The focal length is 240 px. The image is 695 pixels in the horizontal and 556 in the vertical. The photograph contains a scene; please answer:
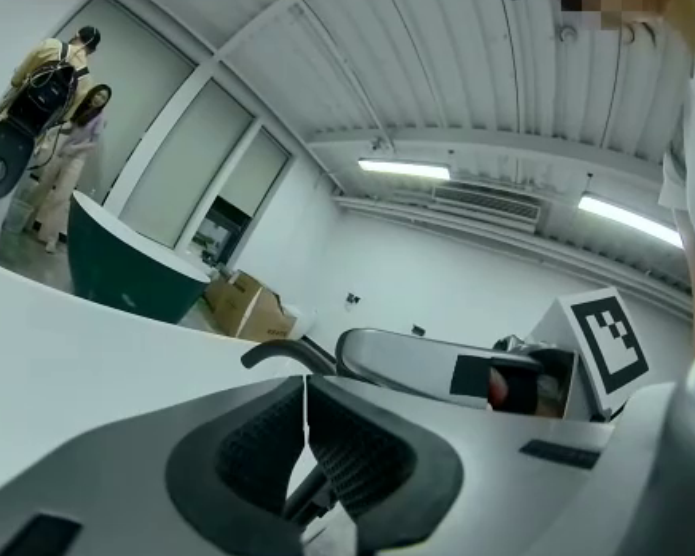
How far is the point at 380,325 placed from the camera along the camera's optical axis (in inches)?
140.19

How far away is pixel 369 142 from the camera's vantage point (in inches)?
103.54

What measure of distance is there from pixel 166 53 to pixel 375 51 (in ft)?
7.772

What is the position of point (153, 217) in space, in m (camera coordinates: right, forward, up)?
(-2.291, 2.235, 0.702)

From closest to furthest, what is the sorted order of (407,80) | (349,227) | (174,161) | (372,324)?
(407,80)
(174,161)
(372,324)
(349,227)

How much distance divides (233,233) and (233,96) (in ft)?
6.494

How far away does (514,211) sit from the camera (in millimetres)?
2492

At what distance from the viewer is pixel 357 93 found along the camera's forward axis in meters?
2.143

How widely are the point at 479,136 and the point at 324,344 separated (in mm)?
3455

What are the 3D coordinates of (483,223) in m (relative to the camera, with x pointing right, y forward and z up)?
(1.743, 2.885, 0.652)

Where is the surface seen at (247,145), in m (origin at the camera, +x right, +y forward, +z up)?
(-1.296, 2.747, 1.786)

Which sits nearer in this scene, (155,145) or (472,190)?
(155,145)

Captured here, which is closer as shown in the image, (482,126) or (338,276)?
(482,126)

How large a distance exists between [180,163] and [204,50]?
1.473m

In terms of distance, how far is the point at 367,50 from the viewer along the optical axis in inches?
62.88

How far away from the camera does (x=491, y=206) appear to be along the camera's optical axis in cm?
265.3

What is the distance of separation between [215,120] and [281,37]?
4.387ft

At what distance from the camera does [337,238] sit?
172.61 inches

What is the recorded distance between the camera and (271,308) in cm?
253.3

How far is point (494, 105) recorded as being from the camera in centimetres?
163.4

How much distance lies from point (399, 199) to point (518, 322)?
7.914ft

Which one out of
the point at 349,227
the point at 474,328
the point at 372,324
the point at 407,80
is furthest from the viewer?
the point at 349,227
